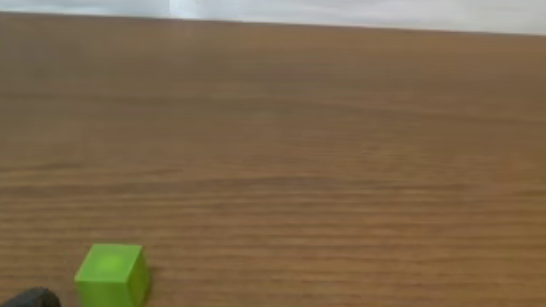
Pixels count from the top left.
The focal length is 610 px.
Give an estimate of the distance between the point at (120, 201) and the point at (123, 257). Report lengths in m.
=> 0.092 m.
If I'm looking through this camera, how far away is the point at (120, 201) in m?
=> 0.412 m.
Which sits closer to the camera, the point at (533, 58) or the point at (446, 183), in this frame?
=> The point at (446, 183).
Please tell me the depth of the point at (123, 257) as seen from the camera. Report lengths in m.
=> 0.326 m.
What's the depth to the point at (174, 259) in m?
=> 0.363 m.
